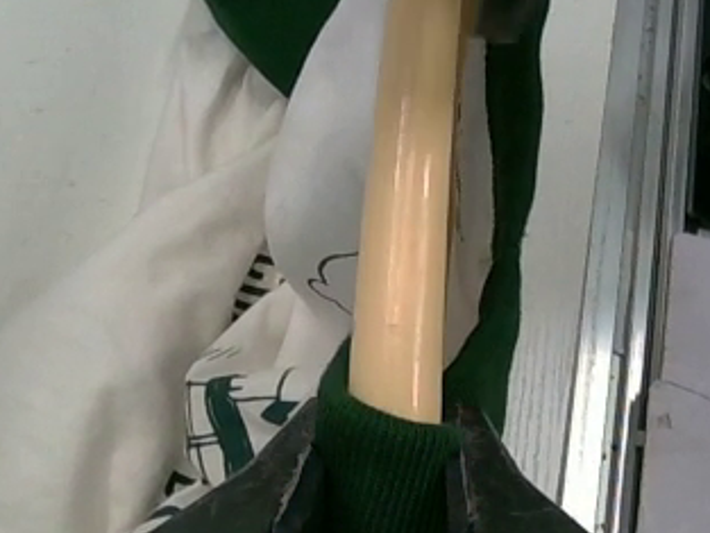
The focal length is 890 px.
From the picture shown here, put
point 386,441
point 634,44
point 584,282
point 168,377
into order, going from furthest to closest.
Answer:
point 634,44, point 584,282, point 168,377, point 386,441

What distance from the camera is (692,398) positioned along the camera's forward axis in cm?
47.3

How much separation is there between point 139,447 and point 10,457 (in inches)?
2.42

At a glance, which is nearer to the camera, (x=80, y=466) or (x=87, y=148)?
(x=80, y=466)

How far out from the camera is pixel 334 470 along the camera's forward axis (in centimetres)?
11.4

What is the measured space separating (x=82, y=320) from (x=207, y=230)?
0.07 m

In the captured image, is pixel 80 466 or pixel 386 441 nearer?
pixel 386 441

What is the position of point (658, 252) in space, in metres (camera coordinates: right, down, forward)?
(0.176, -0.008, 0.504)

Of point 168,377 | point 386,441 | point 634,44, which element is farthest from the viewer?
point 634,44

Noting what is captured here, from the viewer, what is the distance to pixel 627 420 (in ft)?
1.54

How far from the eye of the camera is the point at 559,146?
1.715 ft

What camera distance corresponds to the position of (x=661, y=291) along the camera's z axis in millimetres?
495

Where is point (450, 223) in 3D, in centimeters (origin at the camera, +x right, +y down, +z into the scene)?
(1.4, -0.6, 12.6)

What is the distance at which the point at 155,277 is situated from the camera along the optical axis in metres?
0.43

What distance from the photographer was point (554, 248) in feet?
1.64

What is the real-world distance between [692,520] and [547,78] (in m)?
0.27

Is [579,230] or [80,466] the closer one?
[80,466]

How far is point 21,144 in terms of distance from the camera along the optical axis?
1.646 feet

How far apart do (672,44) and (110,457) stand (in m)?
0.41

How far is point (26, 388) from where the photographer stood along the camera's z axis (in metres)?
0.45

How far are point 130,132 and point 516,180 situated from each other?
0.36 meters

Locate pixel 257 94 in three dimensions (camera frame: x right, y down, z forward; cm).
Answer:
(-5.4, -9.7, 51.9)
